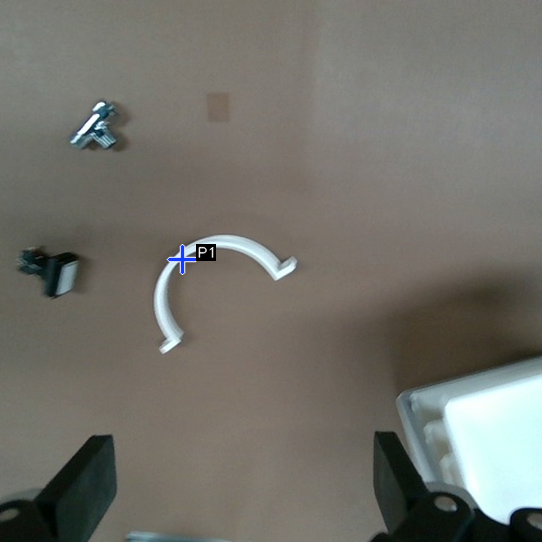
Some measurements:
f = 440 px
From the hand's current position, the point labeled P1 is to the left.
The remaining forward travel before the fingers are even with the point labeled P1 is 369 millimeters.
